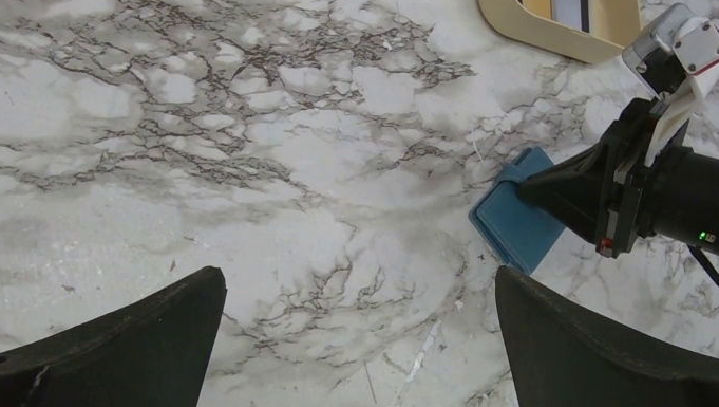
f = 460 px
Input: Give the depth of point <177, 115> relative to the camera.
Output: 30.7 centimetres
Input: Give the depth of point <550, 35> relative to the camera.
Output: 43.1 centimetres
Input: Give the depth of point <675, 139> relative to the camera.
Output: 28.1 centimetres
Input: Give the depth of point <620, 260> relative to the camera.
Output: 45.4 centimetres
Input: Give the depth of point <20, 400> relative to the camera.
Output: 6.5 centimetres
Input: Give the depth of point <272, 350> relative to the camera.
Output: 30.2 centimetres
